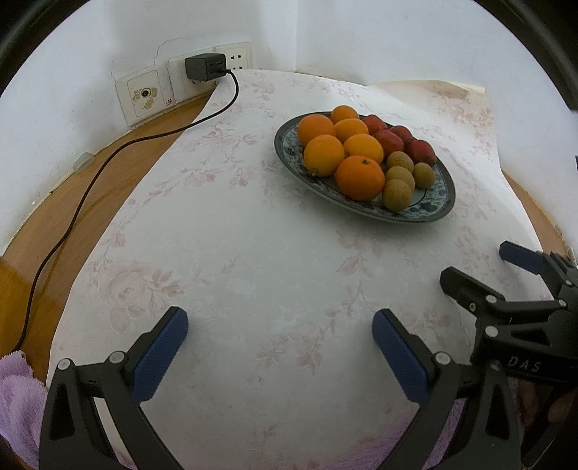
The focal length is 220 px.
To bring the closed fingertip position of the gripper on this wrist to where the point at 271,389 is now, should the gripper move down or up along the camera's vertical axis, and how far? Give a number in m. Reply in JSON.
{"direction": "down", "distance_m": 0.035}

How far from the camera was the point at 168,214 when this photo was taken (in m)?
0.155

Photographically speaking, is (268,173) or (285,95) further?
(285,95)

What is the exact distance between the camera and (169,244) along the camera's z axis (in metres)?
0.139

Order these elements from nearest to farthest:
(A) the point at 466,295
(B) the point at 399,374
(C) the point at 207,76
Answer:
1. (B) the point at 399,374
2. (A) the point at 466,295
3. (C) the point at 207,76

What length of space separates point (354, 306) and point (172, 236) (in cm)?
12.8

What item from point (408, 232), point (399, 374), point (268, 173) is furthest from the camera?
point (268, 173)

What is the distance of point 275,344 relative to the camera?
105mm

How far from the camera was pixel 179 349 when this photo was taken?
0.101m

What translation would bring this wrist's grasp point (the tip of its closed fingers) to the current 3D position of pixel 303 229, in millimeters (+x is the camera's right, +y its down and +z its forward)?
(15, -47, 16)

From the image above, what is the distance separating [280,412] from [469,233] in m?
0.208

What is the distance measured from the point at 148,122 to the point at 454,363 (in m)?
0.430

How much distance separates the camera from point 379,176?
0.136 meters

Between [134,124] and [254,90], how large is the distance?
20.0 cm

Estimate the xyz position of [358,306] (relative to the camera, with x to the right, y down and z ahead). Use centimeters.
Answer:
(4.4, 3.3, 11.7)

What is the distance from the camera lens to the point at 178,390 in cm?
8.8

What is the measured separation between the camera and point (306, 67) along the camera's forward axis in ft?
1.351

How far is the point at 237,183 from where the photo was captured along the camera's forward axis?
0.172m

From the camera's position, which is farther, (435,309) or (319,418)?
(435,309)

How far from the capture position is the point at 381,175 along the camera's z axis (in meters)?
0.137

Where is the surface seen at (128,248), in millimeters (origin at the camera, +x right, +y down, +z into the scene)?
(-115, 0, 137)

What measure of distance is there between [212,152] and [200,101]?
0.195 meters

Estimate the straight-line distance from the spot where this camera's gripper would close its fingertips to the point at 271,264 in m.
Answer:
0.026

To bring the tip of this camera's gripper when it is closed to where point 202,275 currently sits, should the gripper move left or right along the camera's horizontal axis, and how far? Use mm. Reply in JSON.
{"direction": "left", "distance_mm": 47}

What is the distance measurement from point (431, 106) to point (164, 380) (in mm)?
533

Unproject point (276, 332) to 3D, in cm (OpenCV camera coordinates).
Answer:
(-0.2, 4.4, 10.9)
